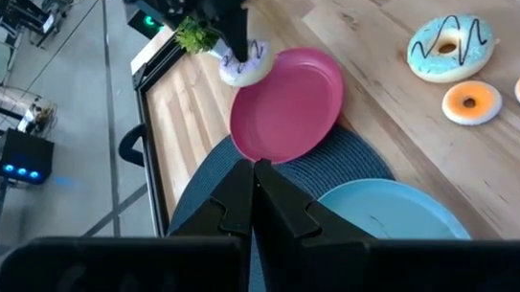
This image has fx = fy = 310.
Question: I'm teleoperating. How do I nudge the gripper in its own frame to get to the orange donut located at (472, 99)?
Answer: It's 25.4 centimeters to the right, 3.4 centimeters down and 22.5 centimeters forward.

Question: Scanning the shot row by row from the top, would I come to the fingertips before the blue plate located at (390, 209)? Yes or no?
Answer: Yes.

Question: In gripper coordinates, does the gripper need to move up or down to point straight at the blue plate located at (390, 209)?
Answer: For pointing at the blue plate located at (390, 209), the required vertical shift in the gripper frame is down.

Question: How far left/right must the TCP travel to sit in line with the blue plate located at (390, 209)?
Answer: About 17.1 centimeters to the right, I think.

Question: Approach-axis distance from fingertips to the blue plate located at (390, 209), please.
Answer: Close to 19.4 centimeters.

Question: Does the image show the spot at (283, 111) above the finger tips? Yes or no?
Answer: Yes.

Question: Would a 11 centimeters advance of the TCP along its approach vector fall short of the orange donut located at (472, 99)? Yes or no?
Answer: yes

